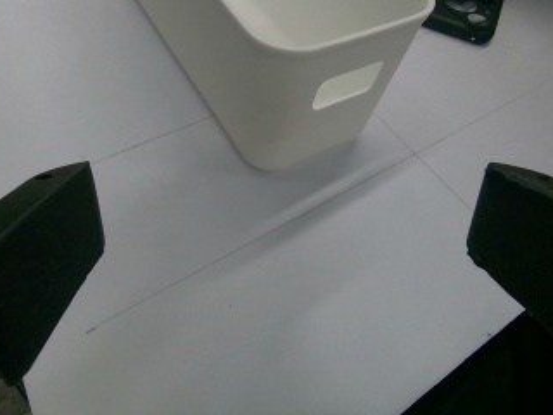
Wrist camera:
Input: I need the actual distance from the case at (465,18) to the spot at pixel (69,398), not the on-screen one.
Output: 15.4 inches.
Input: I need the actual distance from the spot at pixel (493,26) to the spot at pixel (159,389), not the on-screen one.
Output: 14.6 inches.
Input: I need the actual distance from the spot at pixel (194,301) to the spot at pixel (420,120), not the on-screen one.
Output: 7.8 inches.
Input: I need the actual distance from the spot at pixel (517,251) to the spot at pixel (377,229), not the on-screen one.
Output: 5.5 inches.
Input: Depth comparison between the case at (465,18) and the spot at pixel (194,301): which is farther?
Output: The case at (465,18).
